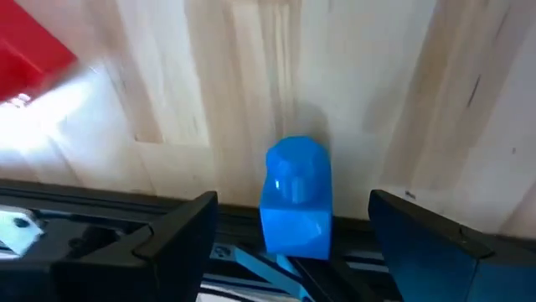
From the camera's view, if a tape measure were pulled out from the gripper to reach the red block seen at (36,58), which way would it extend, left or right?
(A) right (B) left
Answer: (B)
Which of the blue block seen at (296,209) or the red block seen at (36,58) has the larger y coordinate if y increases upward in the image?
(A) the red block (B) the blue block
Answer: (A)
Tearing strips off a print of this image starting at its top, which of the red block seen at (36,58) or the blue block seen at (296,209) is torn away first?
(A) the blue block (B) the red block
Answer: (B)
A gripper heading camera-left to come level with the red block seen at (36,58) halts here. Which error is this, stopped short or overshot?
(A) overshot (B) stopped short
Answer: (B)
